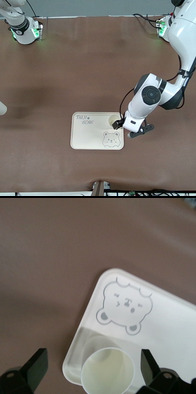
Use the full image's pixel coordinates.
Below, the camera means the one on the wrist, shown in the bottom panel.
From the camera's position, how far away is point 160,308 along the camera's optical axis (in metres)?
0.30

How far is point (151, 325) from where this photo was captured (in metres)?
0.30

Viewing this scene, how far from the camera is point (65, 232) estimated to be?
0.27 meters

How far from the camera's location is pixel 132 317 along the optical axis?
0.30m

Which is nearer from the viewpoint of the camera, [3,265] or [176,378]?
[176,378]

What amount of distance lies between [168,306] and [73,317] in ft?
0.61

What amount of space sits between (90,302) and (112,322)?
0.06 meters

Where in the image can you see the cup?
(107, 371)

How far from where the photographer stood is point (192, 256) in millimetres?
310

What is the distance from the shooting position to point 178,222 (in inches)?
11.77

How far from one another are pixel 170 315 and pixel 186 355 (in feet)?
0.32

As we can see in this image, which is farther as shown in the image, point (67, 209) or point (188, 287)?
point (188, 287)

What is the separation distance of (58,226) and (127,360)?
0.784 feet

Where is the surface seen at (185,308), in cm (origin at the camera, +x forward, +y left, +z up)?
(31.4, -17.8, -2.5)

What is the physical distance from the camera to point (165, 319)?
30.9 centimetres

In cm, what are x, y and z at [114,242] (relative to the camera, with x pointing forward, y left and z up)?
(28.3, -2.9, 9.5)

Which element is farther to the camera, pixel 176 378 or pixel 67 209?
pixel 67 209

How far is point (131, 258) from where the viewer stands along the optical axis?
11.45 inches
